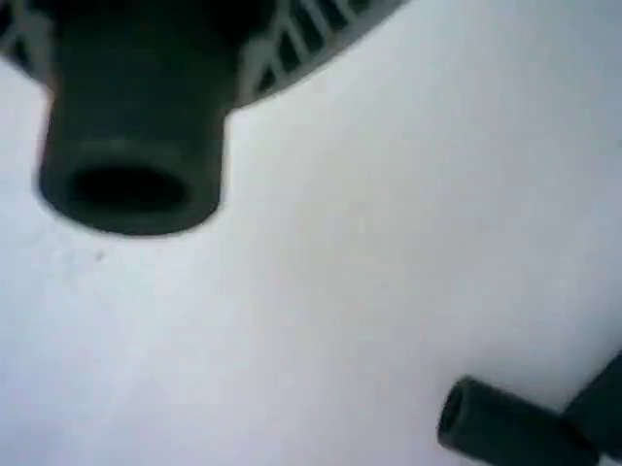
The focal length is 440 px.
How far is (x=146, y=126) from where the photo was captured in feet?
0.19

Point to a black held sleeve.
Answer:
[130, 160]
